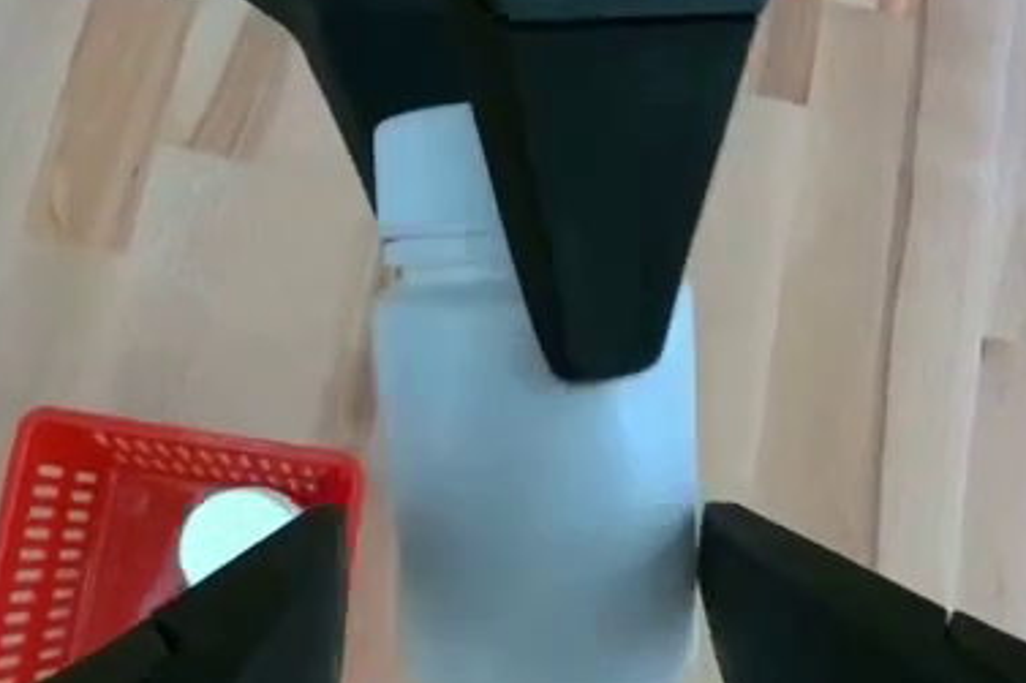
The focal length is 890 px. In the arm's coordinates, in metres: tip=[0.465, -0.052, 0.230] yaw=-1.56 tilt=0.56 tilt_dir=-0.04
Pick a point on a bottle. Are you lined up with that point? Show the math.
Bottle: pixel (532, 504)
Going straight down, the gripper lands at: (546, 547)
Error right in the picture: about -0.002 m
Error up in the picture: about 0.005 m
Picture right, in the arm's axes = (cos(yaw), sin(yaw)) = (cos(-1.56), sin(-1.56)) = (0.011, -1.000)
Picture up, in the arm's axes = (-sin(yaw), cos(yaw)) = (1.000, 0.011)
Move = error right * picture right + error up * picture up = -0.002 * (0.011, -1.000) + 0.005 * (1.000, 0.011) = (0.005, 0.002) m
Goal = tip + move = (0.465, -0.052) + (0.005, 0.002) = (0.470, -0.050) m
Distance to move = sqrt(0.005^2 + 0.002^2) = 0.005 m
Lined up (within 0.02 m)? 0.005 < 0.02, so yes
